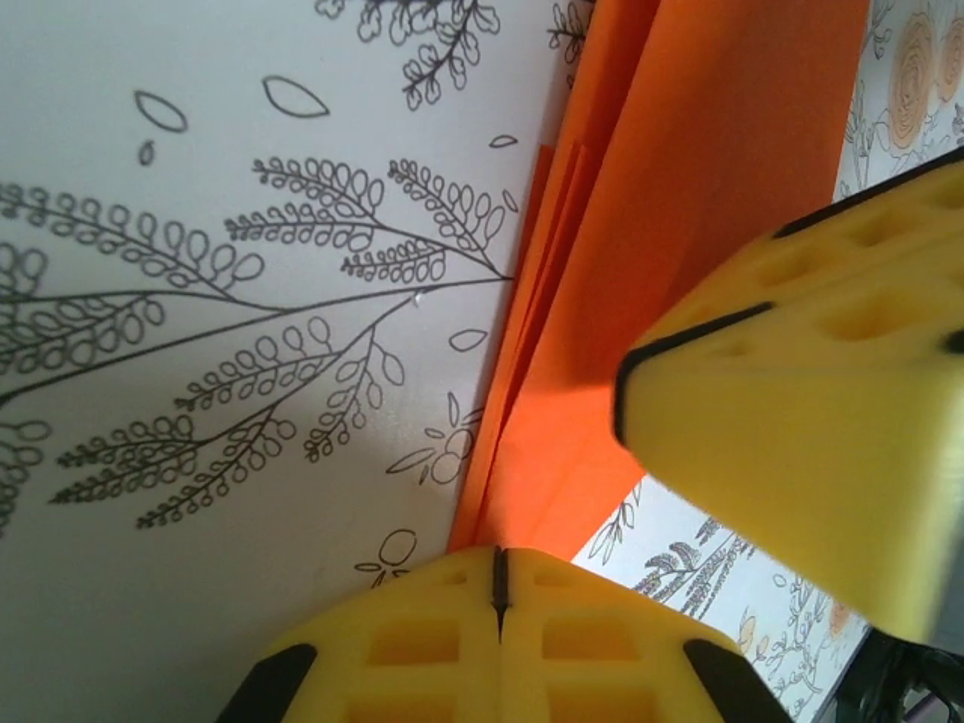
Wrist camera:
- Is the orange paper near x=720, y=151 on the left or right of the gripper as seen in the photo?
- right
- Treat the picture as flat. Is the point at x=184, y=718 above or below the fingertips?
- below
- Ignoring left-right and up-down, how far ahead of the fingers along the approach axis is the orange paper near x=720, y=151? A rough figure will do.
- around 0.05 m
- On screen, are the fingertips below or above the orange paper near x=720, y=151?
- below
